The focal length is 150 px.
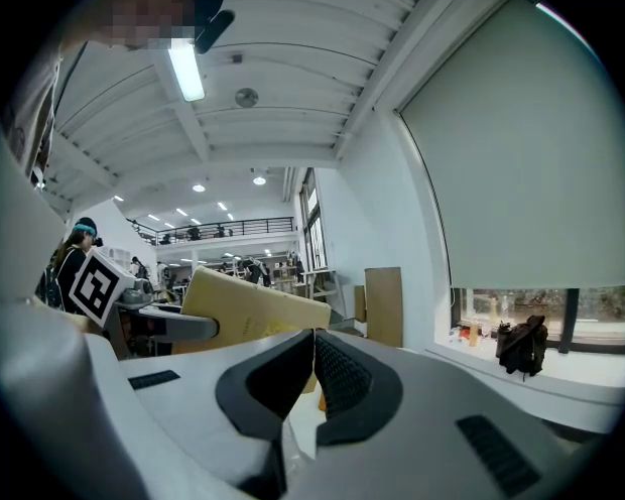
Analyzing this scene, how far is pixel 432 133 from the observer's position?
0.934 m

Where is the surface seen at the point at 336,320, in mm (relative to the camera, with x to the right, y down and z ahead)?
(355, 1058, 2156)

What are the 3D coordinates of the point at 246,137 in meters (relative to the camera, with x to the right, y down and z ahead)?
(-0.919, -1.564, 1.763)

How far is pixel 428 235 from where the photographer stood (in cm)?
100.5

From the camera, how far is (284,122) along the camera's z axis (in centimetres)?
164.9

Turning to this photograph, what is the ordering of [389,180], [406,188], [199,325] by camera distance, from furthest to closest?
[389,180]
[406,188]
[199,325]

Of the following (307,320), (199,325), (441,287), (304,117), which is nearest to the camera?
(199,325)

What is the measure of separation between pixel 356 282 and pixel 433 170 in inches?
66.75

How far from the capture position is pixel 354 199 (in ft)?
6.720

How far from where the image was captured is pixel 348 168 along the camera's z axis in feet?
6.880

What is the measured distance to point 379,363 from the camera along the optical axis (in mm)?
59

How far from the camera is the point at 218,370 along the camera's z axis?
0.170ft

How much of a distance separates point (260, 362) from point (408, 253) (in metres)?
1.436

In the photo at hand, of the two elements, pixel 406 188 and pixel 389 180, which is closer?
pixel 406 188

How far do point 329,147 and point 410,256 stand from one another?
2.092m

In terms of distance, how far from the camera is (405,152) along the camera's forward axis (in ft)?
3.637

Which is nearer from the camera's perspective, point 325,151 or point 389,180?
point 389,180

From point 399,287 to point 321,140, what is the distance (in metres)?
2.279

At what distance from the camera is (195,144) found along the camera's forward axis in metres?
1.399

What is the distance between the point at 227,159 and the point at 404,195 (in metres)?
2.255

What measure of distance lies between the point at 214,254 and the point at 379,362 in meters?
5.383

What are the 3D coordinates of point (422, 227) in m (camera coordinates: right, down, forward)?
(0.866, -0.184, 1.037)

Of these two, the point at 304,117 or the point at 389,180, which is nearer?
the point at 389,180
